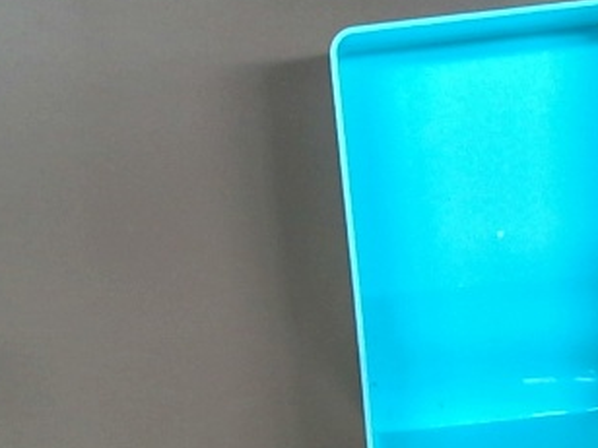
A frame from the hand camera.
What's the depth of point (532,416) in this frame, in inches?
23.5 in.
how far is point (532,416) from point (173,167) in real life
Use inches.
13.3 in.
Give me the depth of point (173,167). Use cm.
55.3 cm.
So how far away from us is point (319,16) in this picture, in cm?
53.8 cm.
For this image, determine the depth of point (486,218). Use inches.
22.4 in.
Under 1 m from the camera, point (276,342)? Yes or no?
Yes.
